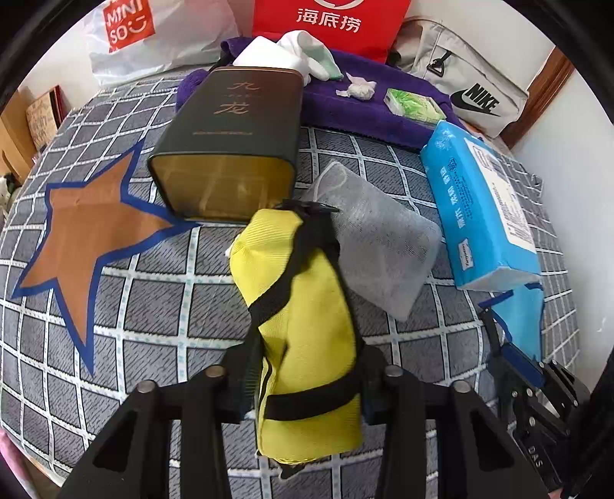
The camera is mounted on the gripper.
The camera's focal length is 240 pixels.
> Which is closest to the camera between the spot at (271, 424) and the spot at (170, 344)?
spot at (271, 424)
> farther from camera: the spot at (201, 322) or the spot at (362, 348)?
spot at (201, 322)
> what's the real distance the spot at (271, 424) to the spot at (362, 348)
Measure in millimetres. Number only.
49
> Tell me the distance between the camera and the spot at (488, 224). Measure in millimetres. Number only.
129
